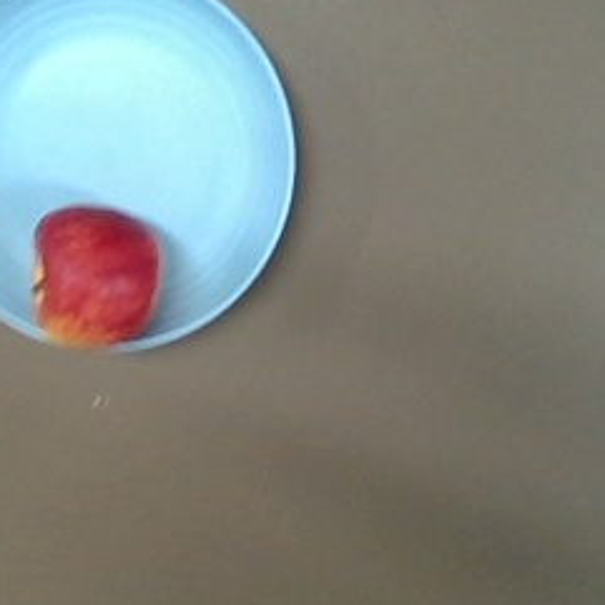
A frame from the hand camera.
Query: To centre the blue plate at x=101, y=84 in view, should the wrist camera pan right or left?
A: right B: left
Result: B
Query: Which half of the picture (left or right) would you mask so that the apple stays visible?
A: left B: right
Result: B
